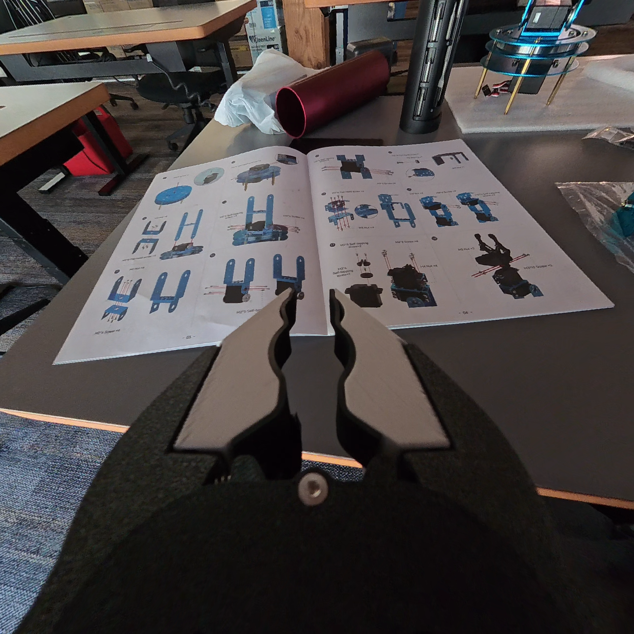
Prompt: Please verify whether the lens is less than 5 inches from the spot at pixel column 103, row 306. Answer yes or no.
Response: no

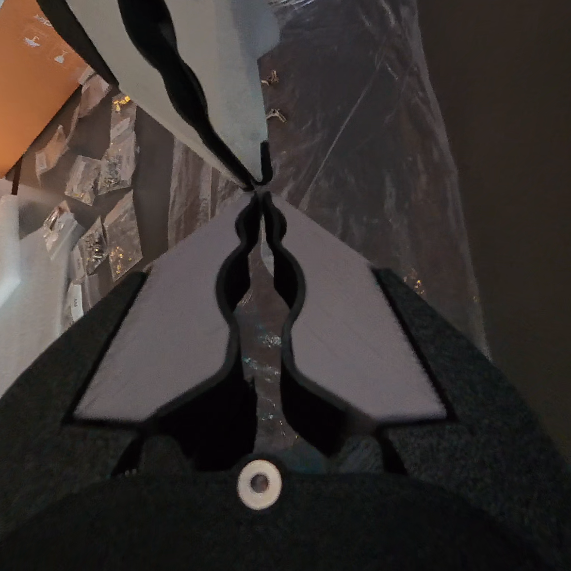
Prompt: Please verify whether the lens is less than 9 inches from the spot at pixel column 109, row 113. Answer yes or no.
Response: no

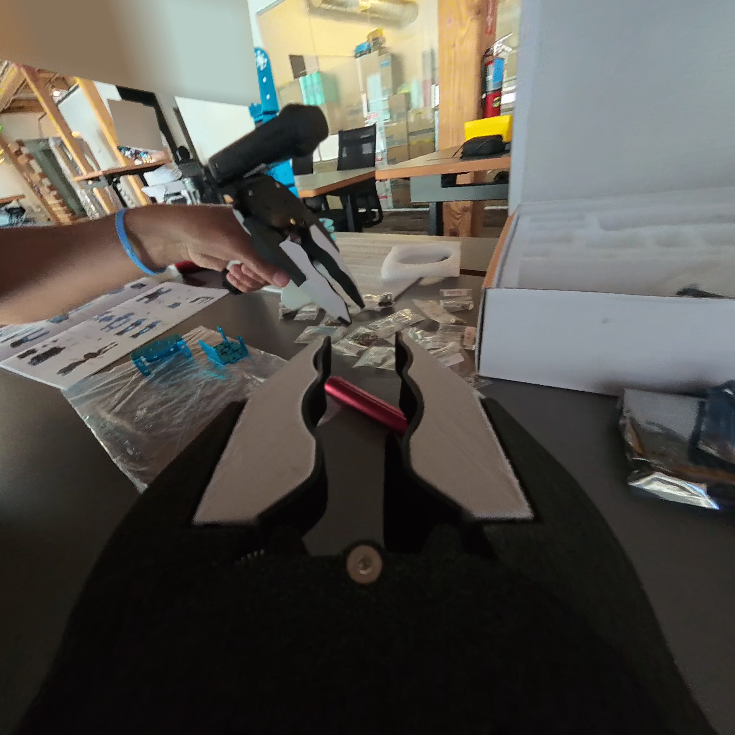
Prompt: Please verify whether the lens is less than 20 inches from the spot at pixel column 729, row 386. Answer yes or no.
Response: yes

